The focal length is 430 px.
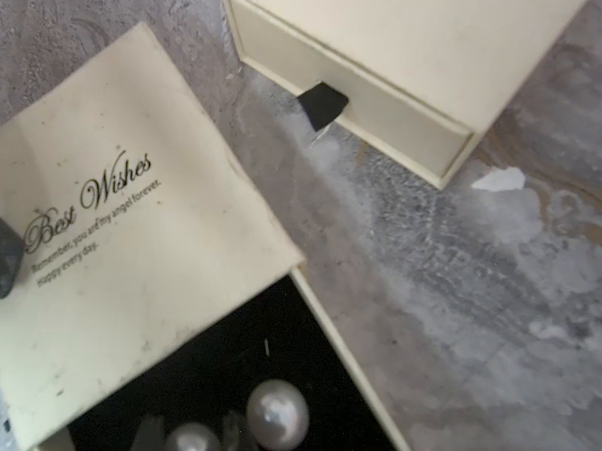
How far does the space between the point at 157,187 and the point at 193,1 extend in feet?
0.31

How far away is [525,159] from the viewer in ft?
0.45

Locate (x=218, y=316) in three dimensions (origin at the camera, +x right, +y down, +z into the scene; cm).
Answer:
(-1.9, 1.8, 9.3)

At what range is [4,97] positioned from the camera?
15.4 cm

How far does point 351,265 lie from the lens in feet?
0.43

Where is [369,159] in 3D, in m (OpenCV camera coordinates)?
(0.019, -0.019, 0.140)

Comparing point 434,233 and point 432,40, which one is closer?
point 432,40

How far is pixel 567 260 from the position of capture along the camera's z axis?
13.1 cm

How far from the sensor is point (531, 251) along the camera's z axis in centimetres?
13.2

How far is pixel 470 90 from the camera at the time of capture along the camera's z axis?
0.347ft

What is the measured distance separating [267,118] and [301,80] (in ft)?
0.06

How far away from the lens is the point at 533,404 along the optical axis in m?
0.12

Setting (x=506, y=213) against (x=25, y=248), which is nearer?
(x=25, y=248)

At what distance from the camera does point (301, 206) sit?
13.7 cm

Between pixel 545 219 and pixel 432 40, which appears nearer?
pixel 432 40

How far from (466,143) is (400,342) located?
5.1cm

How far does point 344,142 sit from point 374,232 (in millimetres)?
29

